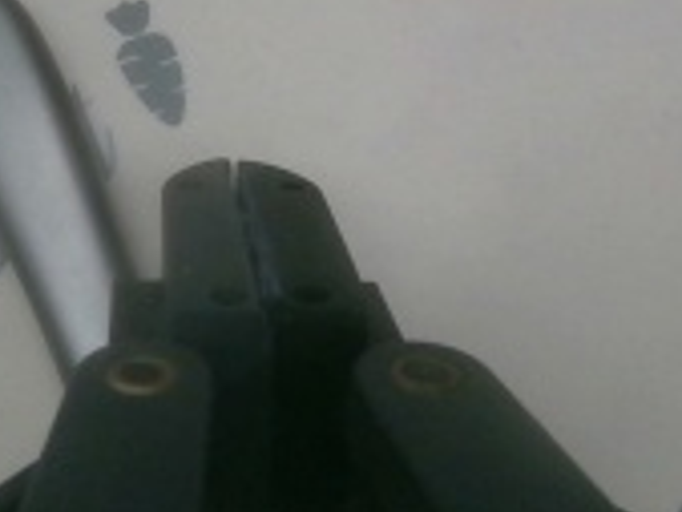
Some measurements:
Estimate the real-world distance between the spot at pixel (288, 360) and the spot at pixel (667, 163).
8 cm

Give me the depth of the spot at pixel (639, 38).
14 cm

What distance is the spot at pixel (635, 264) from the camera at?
13 cm

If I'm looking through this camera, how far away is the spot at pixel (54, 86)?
11 cm

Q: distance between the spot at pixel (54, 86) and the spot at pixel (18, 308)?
3 cm

